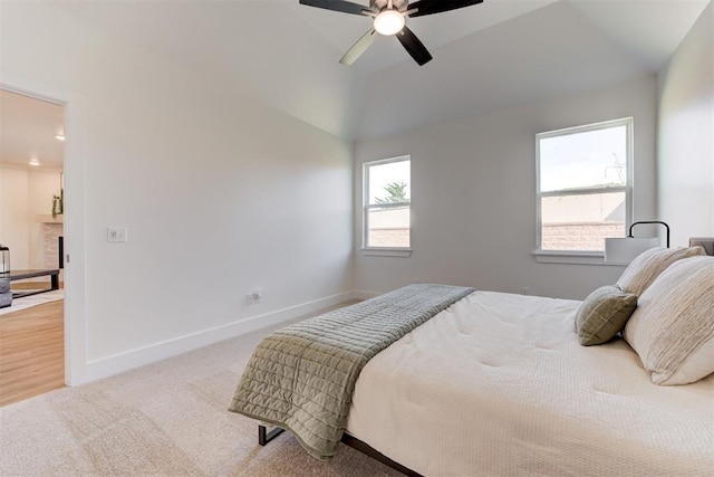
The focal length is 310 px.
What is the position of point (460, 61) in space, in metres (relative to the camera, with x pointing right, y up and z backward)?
(1.16, 1.98, -3.43)

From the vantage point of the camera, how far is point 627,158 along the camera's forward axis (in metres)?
3.20

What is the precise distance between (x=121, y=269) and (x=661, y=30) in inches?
187

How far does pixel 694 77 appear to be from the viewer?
2174 mm

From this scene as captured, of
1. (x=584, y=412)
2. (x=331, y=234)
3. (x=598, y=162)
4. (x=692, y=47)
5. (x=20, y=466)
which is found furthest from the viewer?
(x=331, y=234)

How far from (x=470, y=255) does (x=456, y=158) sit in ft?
4.32

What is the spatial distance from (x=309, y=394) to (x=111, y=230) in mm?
2149

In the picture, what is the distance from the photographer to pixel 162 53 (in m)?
2.62

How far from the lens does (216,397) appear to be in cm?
207

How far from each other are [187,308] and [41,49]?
7.07ft

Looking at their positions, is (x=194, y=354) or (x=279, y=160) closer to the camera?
(x=194, y=354)

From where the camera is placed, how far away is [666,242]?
259 cm

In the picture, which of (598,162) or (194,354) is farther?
(598,162)

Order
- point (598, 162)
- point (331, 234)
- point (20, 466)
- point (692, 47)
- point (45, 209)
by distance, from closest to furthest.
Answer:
point (20, 466) < point (692, 47) < point (598, 162) < point (331, 234) < point (45, 209)

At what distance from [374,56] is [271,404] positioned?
367 cm

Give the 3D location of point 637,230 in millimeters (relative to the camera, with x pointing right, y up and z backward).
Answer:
(2886, 80, -3143)

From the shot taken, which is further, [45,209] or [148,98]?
[45,209]

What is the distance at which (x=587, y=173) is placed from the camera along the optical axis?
11.1 ft

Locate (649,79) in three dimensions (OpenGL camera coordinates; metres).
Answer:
(2.89, 1.56, -3.02)

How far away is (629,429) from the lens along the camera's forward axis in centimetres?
82

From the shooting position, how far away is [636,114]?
3.09m

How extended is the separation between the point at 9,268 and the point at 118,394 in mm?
6512

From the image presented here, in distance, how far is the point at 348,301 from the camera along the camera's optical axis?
4906 mm
